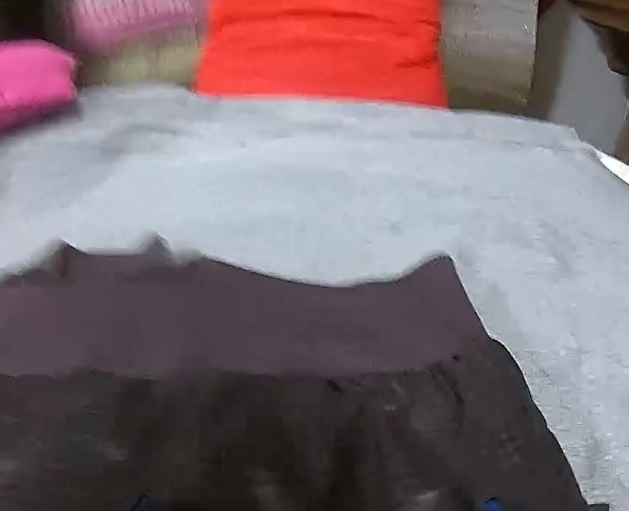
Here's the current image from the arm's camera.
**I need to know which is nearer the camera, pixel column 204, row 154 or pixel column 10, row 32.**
Pixel column 204, row 154

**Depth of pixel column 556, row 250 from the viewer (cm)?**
Approx. 32.7 centimetres

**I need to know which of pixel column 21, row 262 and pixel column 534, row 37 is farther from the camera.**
Pixel column 534, row 37

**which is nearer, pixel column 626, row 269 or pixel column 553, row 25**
Pixel column 626, row 269

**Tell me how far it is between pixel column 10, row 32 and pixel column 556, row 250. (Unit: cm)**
Approx. 109.2 centimetres

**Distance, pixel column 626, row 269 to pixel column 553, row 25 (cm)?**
Approx. 65.5 centimetres

